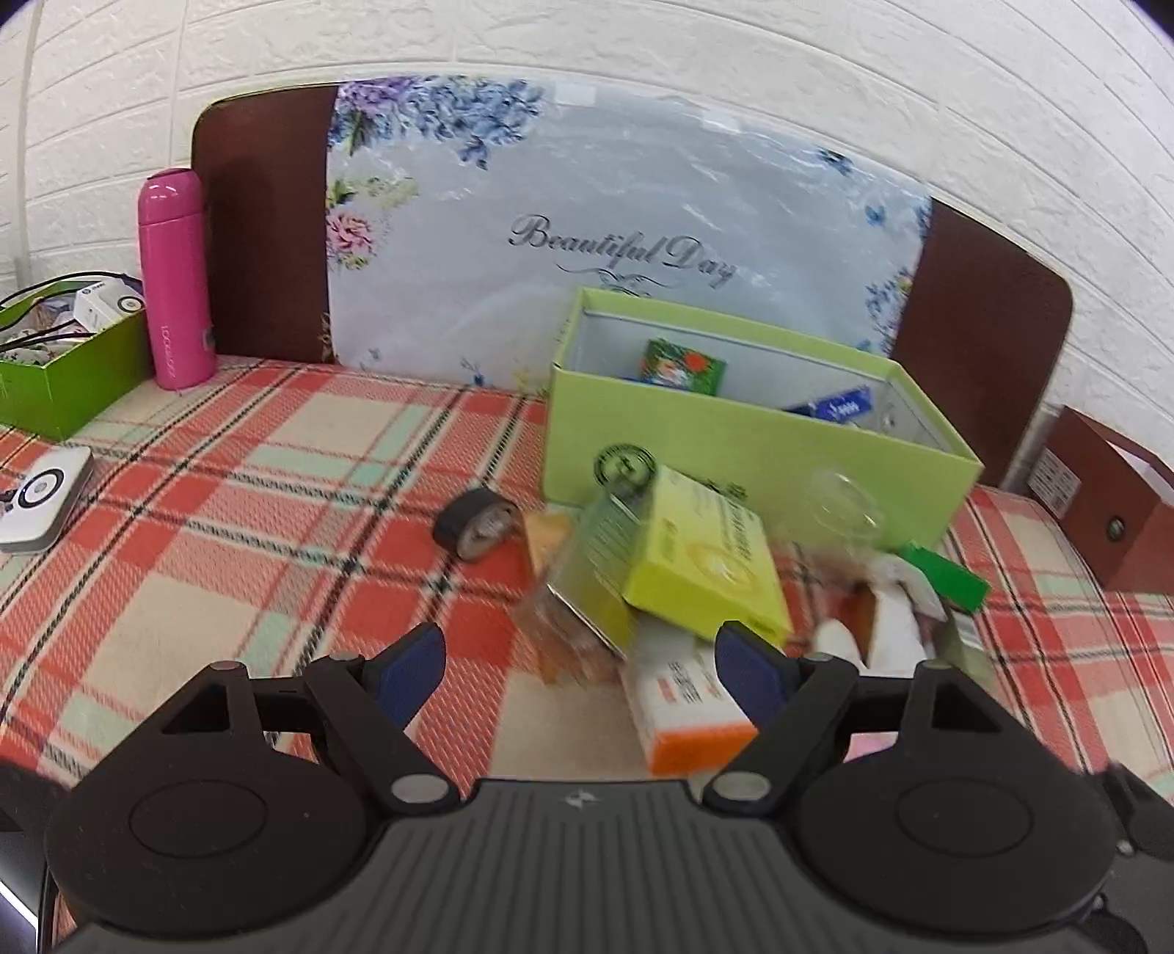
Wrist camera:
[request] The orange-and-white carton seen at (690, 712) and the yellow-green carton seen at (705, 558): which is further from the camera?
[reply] The farther one is the yellow-green carton.
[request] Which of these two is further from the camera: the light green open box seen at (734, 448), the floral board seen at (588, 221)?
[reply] The floral board is deeper.
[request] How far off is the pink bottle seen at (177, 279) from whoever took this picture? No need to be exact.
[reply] Close to 343 mm.
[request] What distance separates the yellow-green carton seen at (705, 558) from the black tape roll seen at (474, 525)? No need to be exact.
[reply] Just about 120 mm.
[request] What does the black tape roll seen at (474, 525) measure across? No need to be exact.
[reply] Maybe 46 mm.
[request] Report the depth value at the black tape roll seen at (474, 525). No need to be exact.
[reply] Around 275 mm.
